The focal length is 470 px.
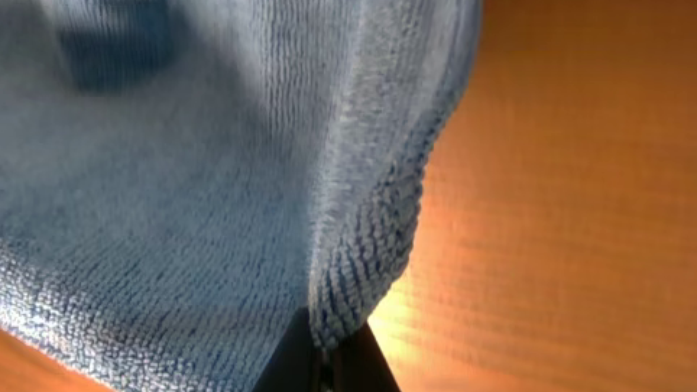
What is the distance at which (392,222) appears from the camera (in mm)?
88

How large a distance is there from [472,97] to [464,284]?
0.251 ft

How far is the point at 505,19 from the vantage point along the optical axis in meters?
0.155

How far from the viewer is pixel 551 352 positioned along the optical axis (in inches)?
7.79

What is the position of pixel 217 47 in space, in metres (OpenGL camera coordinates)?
(-0.047, 0.054, -0.164)

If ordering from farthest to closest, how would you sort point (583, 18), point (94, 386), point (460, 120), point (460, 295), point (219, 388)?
point (94, 386) > point (460, 295) > point (460, 120) > point (583, 18) > point (219, 388)

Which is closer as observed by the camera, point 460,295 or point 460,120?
point 460,120

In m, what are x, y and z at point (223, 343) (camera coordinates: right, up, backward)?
(-0.030, -0.035, -0.111)

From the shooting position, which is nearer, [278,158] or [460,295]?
[278,158]

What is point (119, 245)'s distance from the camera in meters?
0.132

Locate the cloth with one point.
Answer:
(156, 158)

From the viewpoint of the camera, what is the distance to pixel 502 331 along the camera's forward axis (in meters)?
0.200

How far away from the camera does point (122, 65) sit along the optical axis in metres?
0.171

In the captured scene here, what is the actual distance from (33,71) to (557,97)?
0.198 metres

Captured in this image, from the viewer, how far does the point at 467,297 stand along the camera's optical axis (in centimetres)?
19.8

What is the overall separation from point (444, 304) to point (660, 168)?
9.4 cm

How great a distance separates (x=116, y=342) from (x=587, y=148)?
0.515 feet

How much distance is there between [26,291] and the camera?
0.121 m
